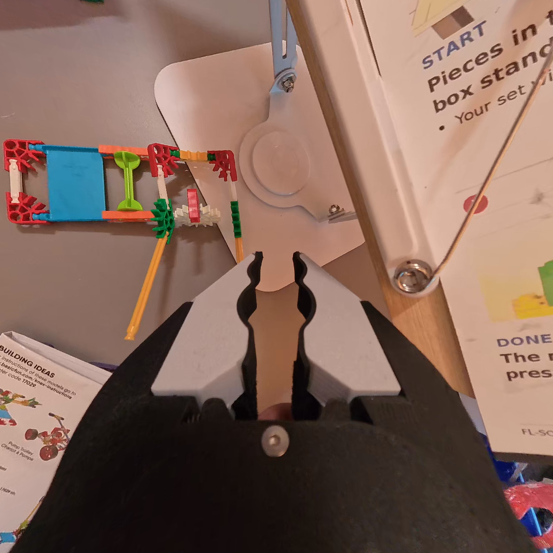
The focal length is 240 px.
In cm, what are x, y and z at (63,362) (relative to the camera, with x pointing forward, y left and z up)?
(18.5, 16.5, -6.7)

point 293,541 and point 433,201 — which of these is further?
point 433,201

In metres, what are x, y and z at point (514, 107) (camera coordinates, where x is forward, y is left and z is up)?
(0.072, -0.073, 0.052)

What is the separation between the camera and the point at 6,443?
0.563 feet

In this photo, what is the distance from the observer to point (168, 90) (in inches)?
8.37

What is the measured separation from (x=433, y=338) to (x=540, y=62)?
95 mm

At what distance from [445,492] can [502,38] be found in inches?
4.62

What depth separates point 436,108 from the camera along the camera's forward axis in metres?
0.079

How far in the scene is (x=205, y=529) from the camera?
0.126 feet

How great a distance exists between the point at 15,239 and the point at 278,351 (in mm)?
242

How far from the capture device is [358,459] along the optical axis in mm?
47

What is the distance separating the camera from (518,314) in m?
0.085

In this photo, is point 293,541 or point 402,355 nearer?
point 293,541

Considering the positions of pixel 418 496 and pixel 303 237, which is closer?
pixel 418 496

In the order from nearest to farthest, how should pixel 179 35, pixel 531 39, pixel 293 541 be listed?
pixel 293 541
pixel 531 39
pixel 179 35

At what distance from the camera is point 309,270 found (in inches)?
4.46

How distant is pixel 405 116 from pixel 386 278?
2.41 inches

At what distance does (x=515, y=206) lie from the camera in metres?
0.078

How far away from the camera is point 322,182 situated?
25.8 centimetres

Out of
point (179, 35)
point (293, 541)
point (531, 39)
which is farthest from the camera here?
point (179, 35)

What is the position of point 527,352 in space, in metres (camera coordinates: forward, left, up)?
(0.087, -0.093, -0.028)

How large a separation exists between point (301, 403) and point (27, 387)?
0.232 meters

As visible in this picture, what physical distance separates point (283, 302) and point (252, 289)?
0.505 feet
